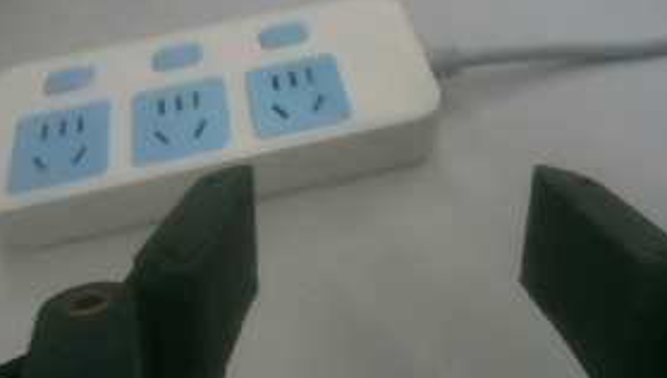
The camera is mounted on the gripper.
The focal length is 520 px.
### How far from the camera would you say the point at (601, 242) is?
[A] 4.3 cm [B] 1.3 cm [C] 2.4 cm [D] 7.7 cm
[D] 7.7 cm

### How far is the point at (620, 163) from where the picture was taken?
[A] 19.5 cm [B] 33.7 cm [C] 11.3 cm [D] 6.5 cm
[A] 19.5 cm

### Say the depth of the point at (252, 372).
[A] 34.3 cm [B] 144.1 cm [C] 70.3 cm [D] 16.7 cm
[D] 16.7 cm

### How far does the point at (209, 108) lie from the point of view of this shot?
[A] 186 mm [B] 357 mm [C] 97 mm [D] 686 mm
[A] 186 mm

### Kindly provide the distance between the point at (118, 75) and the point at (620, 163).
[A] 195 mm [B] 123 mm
[A] 195 mm

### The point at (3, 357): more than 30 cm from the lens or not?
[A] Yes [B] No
[B] No

